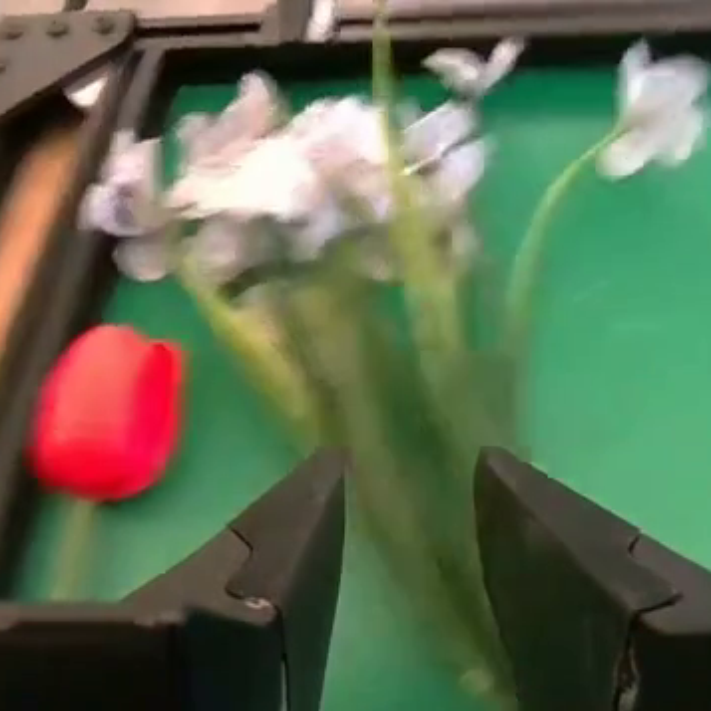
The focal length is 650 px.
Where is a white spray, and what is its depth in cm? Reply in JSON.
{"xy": [283, 190], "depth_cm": 19.7}
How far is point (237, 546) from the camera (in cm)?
7.1
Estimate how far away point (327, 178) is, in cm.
19.9
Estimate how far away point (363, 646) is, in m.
0.155
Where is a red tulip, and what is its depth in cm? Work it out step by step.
Location: (104, 407)
Edge pixels: (30, 458), (167, 467)
Apparent span = sqrt((167 - 30)^2 + (467 - 458)^2) = 137 px
Real span: about 3.6 cm
Depth = focal length * real span / apparent span = 650 * 3.6 / 137 = 17.1 cm
